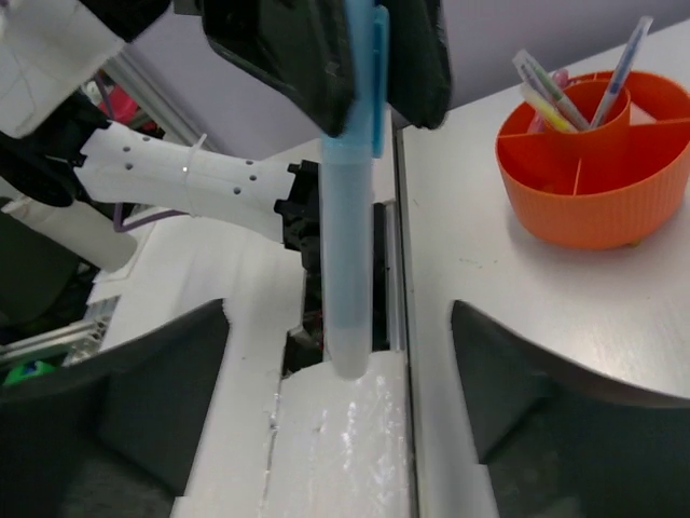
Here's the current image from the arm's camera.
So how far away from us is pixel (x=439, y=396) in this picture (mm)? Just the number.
378
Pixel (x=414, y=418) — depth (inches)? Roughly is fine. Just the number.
15
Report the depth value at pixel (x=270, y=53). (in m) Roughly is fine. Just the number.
0.13
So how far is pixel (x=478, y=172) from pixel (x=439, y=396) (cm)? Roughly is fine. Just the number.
27
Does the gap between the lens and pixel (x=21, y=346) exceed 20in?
yes
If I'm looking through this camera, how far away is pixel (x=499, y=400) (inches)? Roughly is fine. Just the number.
4
